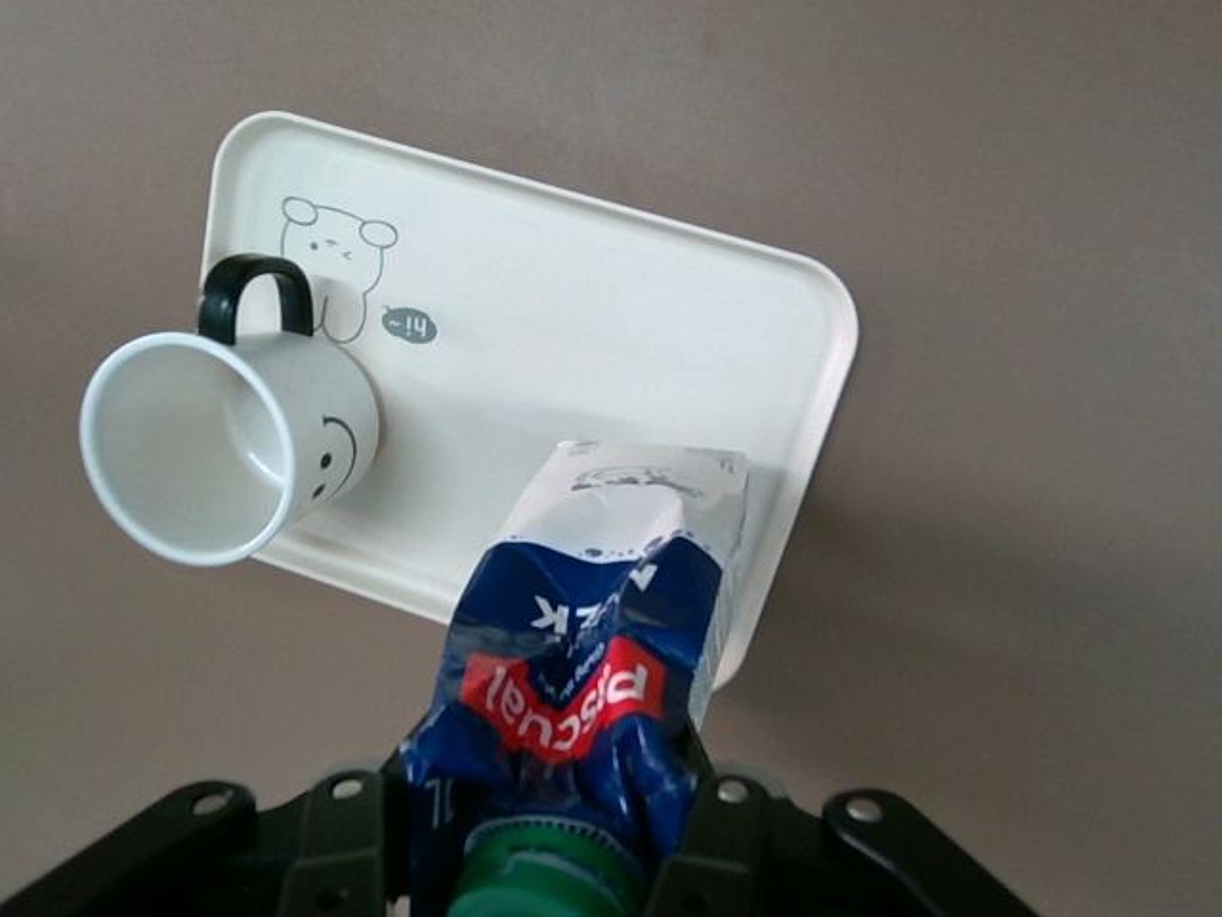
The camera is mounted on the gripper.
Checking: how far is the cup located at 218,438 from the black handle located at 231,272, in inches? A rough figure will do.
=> 4 inches.
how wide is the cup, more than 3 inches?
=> Yes.
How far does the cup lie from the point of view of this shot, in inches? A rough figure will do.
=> 14 inches.
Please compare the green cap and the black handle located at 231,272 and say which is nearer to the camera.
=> The green cap.
